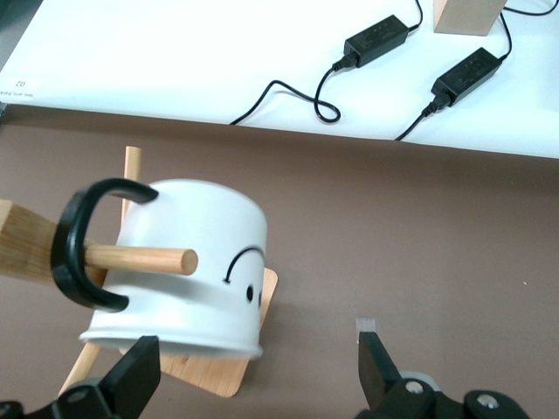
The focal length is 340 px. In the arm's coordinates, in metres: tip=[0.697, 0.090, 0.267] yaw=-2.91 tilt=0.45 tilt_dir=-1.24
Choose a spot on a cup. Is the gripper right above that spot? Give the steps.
Cup: pixel (197, 301)
Where the gripper would land: (286, 339)
Gap right in the picture ≈ -0.029 m
Gap up in the picture ≈ 0.018 m
Picture right, in the arm's axes = (cos(yaw), sin(yaw)) = (cos(-2.91), sin(-2.91)) = (-0.973, -0.230)
Picture up, in the arm's axes = (-sin(yaw), cos(yaw)) = (0.230, -0.973)
Move = gap right * picture right + gap up * picture up = -0.029 * (-0.973, -0.230) + 0.018 * (0.230, -0.973) = (0.032, -0.011) m
New position = tip + move = (0.697, 0.090) + (0.032, -0.011) = (0.729, 0.079) m
Distance to move = sqrt(0.032^2 + (-0.011)^2) = 0.034 m
Lined up (within 0.02 m)? 0.034 >= 0.02, so no
